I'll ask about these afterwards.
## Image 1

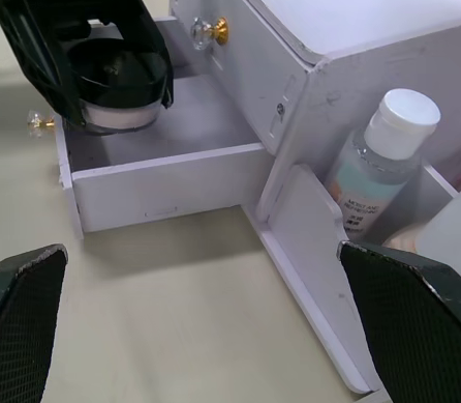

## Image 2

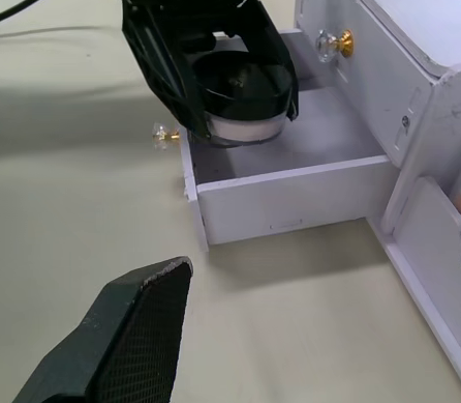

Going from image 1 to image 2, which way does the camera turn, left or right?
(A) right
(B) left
B

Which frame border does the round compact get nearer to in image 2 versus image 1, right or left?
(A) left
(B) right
B

